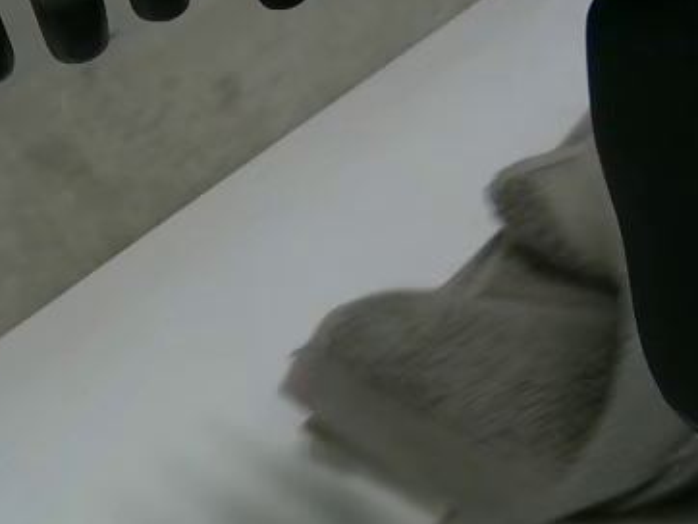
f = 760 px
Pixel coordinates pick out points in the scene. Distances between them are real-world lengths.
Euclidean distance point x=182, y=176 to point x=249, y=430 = 42.9 cm
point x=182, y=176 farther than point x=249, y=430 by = 38.1 cm
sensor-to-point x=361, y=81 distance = 84.3 cm
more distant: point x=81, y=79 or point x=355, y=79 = point x=355, y=79
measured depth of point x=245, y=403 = 36.8 cm
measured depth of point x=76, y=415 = 43.2 cm
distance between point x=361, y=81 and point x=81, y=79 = 30.8 cm
